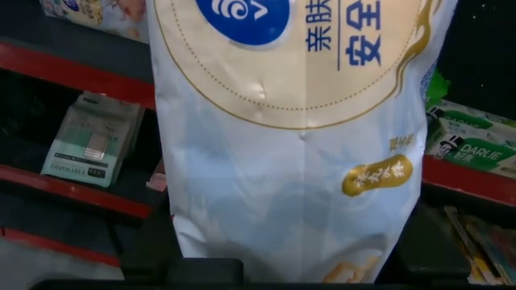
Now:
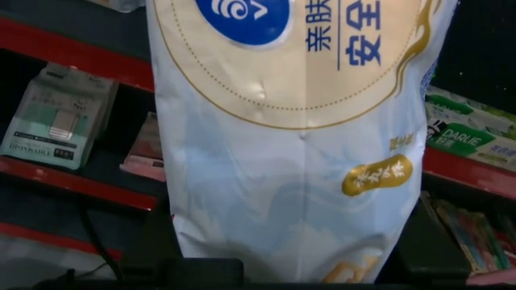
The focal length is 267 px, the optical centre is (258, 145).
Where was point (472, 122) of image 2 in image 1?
[491, 137]
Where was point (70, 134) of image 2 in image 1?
[102, 154]
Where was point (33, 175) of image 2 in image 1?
[68, 192]
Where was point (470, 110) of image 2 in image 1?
[489, 124]
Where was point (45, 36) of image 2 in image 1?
[86, 70]
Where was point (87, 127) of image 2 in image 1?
[117, 147]
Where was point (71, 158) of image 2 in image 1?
[103, 176]
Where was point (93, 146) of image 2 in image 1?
[122, 165]
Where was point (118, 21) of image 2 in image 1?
[147, 53]
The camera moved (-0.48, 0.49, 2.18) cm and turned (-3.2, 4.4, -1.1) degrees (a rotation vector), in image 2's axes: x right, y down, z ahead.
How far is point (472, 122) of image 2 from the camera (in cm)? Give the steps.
Match in image 1: (491, 137)
Lens distortion: small
Corrected for the turn = (491, 137) rotated by (3.2, -4.4, 1.1) degrees = (458, 127)
Disparity in x = 458 - 472 = -14 px
Pixels from centre = 458 - 258 = 200 px
Depth = (focal length * move right - pixels from centre * move ahead) / disparity = (267 * (-0.48) - 200 * 2.18) / (-14) = (-128.16 - 436) / (-14) = -564.16 / (-14) = 40.3 cm
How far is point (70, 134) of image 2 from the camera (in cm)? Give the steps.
Match in image 1: (102, 154)
Lens distortion: small
Corrected for the turn = (102, 154) rotated by (3.2, -4.4, 1.1) degrees = (73, 136)
Disparity in x = 73 - 70 = 3 px, too small to triangulate
Depth by eye ~ 66.6 cm
